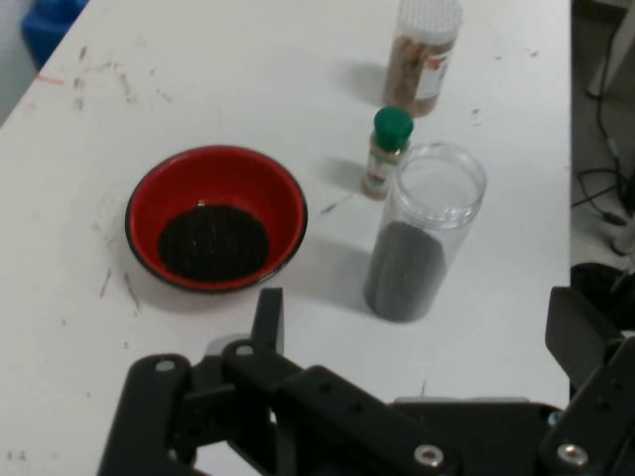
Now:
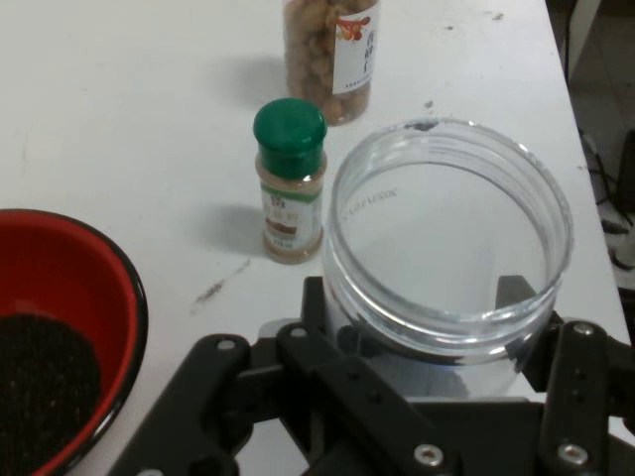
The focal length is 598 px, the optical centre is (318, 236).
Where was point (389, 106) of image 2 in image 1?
[448, 109]
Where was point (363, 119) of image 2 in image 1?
[430, 115]
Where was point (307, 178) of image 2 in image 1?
[397, 152]
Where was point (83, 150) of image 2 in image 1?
[254, 113]
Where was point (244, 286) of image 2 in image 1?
[347, 208]
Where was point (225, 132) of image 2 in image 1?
[341, 113]
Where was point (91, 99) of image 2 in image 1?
[258, 80]
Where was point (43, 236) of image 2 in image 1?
[250, 164]
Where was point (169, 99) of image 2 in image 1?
[307, 86]
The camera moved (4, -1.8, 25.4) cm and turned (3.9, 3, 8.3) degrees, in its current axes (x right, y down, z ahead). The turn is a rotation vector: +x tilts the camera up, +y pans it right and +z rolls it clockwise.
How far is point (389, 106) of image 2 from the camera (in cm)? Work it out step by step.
Same point in image 1: (448, 109)
Lens distortion: small
With the camera's turn undone = (448, 109) rotated by (-3.9, -3, -8.3) degrees = (398, 137)
Disparity in y = 137 - 106 = 31 px
Pixels from centre = 137 - 236 = -99 px
Depth = (focal length * move down - pixels from centre * move ahead) / disparity = (598 * (-1.8) - (-99) * 25.4) / 31 = (-1076.4 - (-2514.6)) / 31 = 1438.2 / 31 = 46.4 cm
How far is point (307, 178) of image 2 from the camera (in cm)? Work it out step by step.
Same point in image 1: (397, 152)
Lens distortion: small
With the camera's turn undone = (397, 152) rotated by (-3.9, -3, -8.3) degrees = (355, 185)
Disparity in x = 355 - 307 = 48 px
Pixels from centre = 355 - 318 = 37 px
Depth = (focal length * move right - pixels from centre * move ahead) / disparity = (598 * 4 - 37 * 25.4) / 48 = (2392 - 939.8) / 48 = 1452.2 / 48 = 30.3 cm
